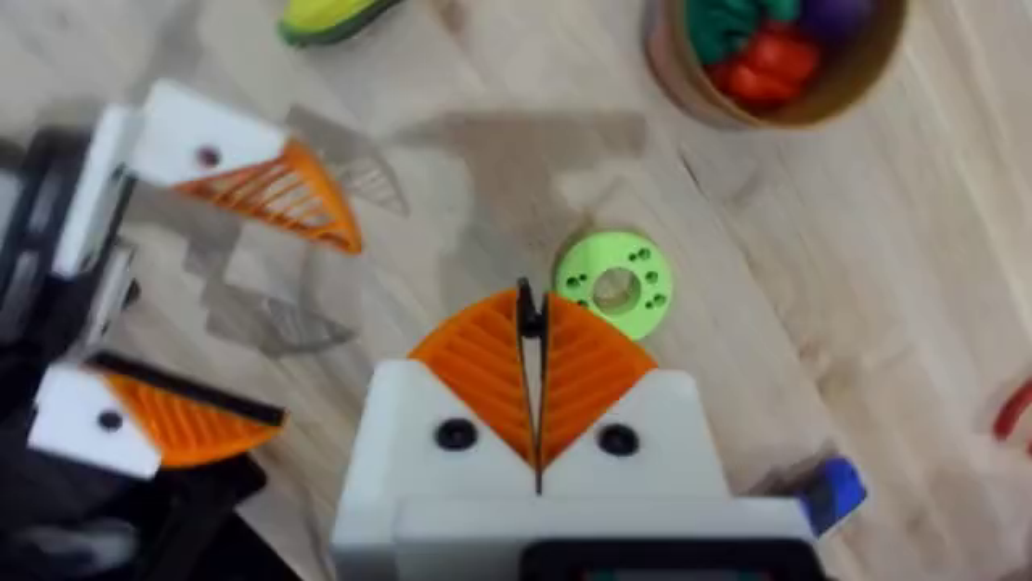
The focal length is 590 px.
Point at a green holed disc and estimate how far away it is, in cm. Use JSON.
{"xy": [629, 296], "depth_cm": 45.9}
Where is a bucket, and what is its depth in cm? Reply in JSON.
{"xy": [858, 65], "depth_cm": 36.8}
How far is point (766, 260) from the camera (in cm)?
47.5
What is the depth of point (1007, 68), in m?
0.461
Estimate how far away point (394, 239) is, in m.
0.437
